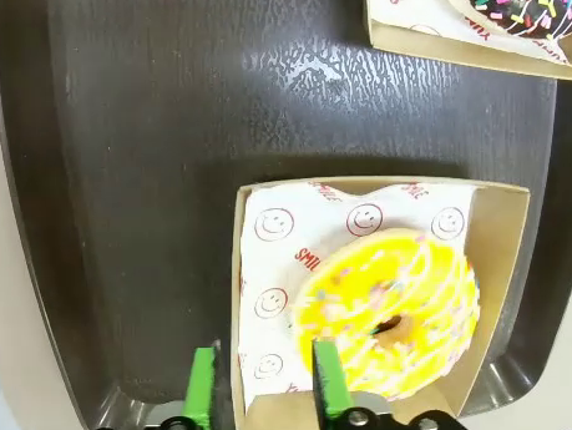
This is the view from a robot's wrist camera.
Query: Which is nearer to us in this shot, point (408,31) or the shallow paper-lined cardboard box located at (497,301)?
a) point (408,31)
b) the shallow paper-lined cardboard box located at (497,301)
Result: a)
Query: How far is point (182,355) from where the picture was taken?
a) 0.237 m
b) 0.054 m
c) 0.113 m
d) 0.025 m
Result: a)
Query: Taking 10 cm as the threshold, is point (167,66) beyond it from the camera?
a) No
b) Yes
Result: b)
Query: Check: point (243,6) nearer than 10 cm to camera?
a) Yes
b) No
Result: b)
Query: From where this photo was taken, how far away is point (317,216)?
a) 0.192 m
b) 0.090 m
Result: a)
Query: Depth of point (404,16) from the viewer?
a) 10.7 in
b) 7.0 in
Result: b)
